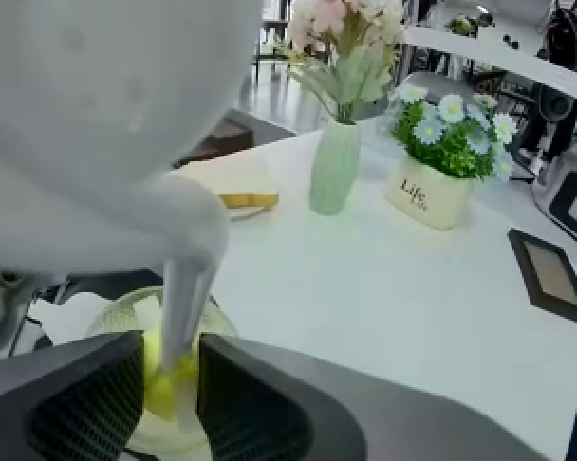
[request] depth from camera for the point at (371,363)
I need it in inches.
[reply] 10.1
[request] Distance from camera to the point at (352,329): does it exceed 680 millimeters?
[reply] Nope
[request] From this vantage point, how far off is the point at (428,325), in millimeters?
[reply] 300
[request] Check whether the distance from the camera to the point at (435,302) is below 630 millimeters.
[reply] Yep
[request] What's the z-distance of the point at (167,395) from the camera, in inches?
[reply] 4.0
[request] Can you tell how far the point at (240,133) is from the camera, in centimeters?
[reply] 212.8
